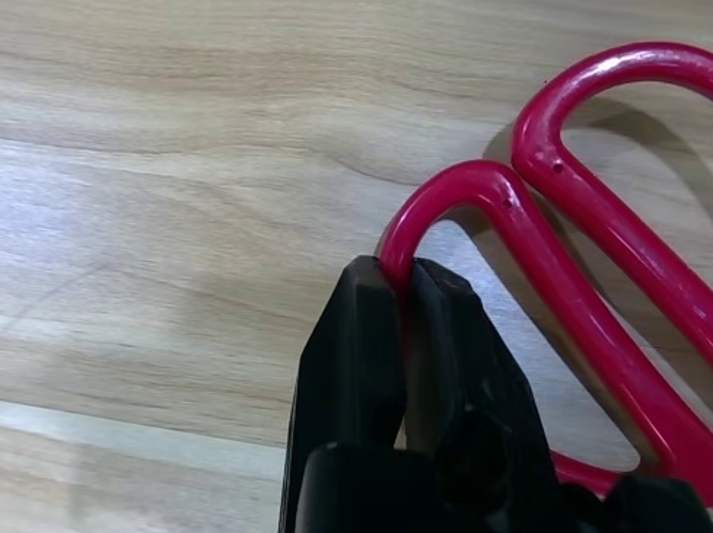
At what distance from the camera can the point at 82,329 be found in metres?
0.126

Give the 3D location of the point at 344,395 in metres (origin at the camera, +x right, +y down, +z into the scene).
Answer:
(-0.002, 0.017, 0.078)

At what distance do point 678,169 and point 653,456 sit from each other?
0.058m

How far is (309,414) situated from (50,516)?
3.01 inches

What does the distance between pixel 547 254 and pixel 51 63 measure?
12.2 cm

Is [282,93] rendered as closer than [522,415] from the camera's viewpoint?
No

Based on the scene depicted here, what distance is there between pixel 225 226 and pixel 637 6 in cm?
10.1

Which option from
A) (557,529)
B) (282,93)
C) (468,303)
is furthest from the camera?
(282,93)

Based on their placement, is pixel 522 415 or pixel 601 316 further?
pixel 601 316

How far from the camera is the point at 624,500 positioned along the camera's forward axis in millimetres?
66

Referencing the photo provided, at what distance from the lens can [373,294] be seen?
0.320 feet

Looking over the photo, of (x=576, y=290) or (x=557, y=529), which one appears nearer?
(x=557, y=529)

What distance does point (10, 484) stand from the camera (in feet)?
0.404

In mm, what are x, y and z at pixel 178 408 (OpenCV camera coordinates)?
(-37, 30, 121)

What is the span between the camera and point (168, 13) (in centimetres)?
13.5

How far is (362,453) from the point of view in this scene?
6.3 cm

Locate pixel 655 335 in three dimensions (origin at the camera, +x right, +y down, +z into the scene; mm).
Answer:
(61, 14, 117)

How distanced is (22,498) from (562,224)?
0.127 meters

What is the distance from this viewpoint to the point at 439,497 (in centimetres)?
6.1

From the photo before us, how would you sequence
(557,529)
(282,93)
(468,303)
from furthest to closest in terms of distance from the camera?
(282,93), (468,303), (557,529)

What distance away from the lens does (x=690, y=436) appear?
0.337ft

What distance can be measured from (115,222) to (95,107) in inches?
1.13

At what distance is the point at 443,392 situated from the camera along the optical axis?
8.1 centimetres
